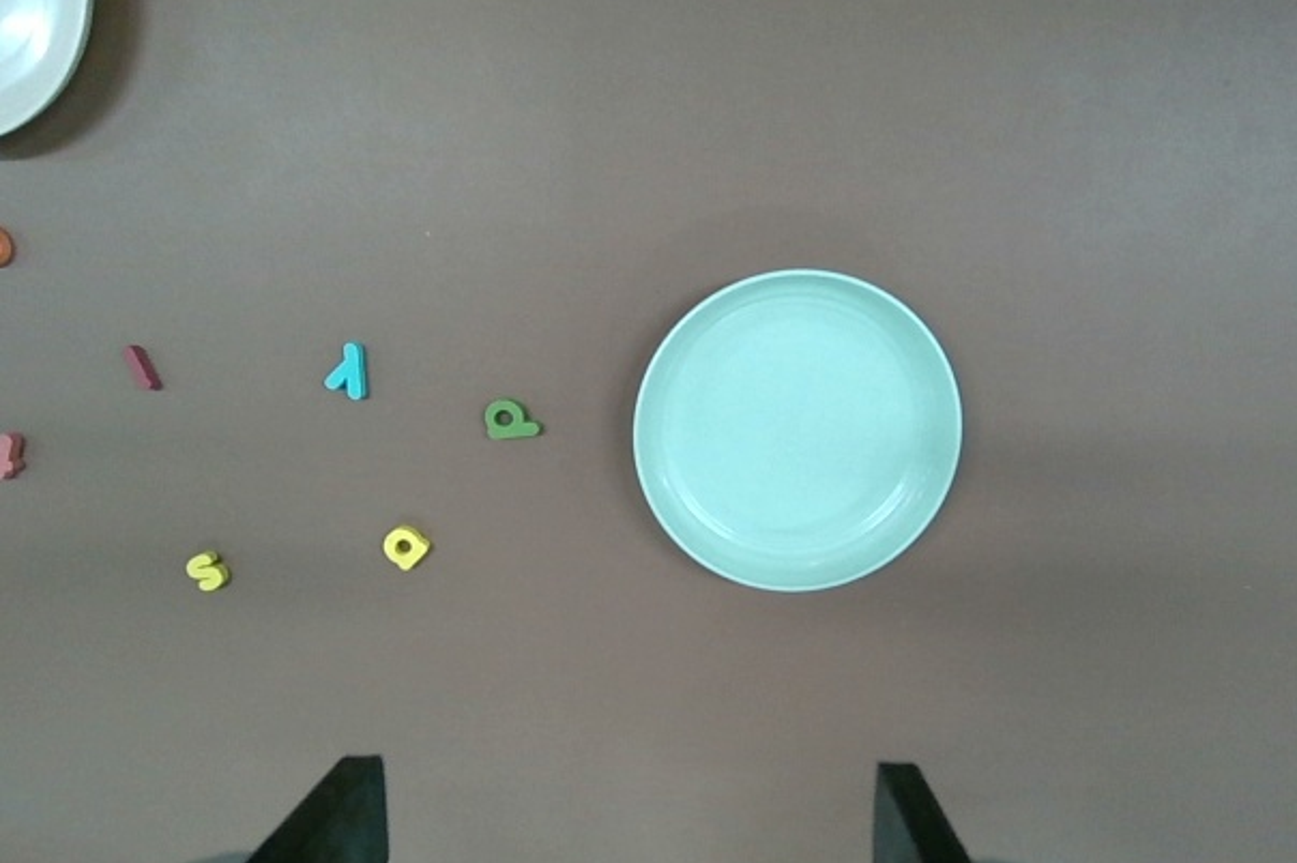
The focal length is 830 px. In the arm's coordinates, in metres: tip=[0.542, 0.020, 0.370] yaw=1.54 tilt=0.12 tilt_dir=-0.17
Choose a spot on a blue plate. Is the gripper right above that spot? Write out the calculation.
Blue plate: at (799, 421)
Where the gripper would land: (678, 437)
Gap right in the image ~ 0.076 m
Gap up in the image ~ 0.008 m
Image right, in the arm's axes = (cos(yaw), sin(yaw)) = (cos(1.54), sin(1.54)) = (0.031, 1.000)
Image up, in the arm's axes = (-sin(yaw), cos(yaw)) = (-1.000, 0.031)
Move = gap right * image right + gap up * image up = 0.076 * (0.031, 1.000) + 0.008 * (-1.000, 0.031) = (-0.006, 0.076) m
Target = tip + move = (0.542, 0.020) + (-0.006, 0.076) = (0.536, 0.096) m
Length of the move = sqrt((-0.006)**2 + 0.076**2) = 0.076 m
Lined up (within 0.02 m)? 0.076 >= 0.02, so no
